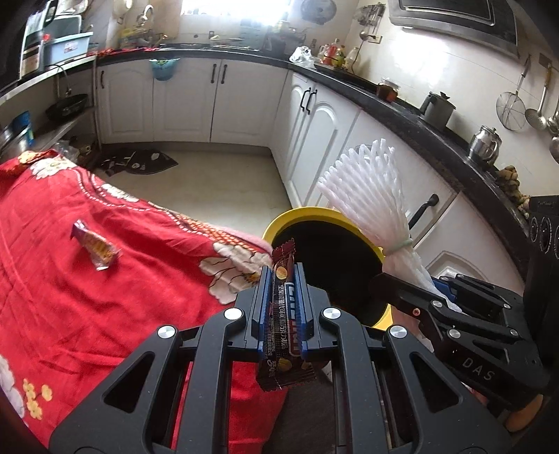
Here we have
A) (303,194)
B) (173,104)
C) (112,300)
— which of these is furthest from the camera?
(173,104)

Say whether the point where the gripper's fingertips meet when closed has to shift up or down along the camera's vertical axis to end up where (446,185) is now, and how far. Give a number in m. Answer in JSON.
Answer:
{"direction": "up", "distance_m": 0.104}

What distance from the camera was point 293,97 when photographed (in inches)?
41.25

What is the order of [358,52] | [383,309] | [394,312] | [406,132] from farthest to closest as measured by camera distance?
[358,52] > [406,132] > [383,309] > [394,312]

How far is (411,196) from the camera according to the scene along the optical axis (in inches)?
15.77

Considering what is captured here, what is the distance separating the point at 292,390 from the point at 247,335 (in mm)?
208

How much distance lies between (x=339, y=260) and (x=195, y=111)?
1.250 metres

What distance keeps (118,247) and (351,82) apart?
101.0 centimetres

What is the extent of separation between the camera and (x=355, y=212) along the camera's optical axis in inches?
5.37

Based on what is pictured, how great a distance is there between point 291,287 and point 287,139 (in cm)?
116.4

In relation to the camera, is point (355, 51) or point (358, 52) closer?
point (355, 51)

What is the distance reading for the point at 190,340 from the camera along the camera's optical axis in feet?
0.220

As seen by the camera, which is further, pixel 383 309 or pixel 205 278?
pixel 383 309

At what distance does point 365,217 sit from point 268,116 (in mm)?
1373

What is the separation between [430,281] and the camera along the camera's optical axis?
115 mm

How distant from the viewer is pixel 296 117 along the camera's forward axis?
1017 millimetres

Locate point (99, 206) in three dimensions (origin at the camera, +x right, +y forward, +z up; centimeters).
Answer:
(-25.1, 22.1, 2.1)

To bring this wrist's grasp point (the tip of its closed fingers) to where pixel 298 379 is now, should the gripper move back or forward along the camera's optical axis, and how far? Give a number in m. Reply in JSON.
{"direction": "back", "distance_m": 0.047}

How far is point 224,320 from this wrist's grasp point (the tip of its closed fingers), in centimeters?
6.0

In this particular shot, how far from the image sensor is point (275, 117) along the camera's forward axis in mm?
1328

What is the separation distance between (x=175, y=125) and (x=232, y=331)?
4.834 feet

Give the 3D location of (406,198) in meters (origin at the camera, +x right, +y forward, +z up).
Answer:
(0.281, 0.416, 0.053)

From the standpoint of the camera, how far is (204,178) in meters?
1.235

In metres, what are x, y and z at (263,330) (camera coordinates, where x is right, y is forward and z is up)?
(-0.006, 0.075, -0.042)

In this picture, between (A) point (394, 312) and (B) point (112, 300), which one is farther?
(B) point (112, 300)

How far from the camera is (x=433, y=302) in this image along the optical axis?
0.309 ft

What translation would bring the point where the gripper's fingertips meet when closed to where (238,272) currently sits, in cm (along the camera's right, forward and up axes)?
(-4.3, 9.1, -1.8)
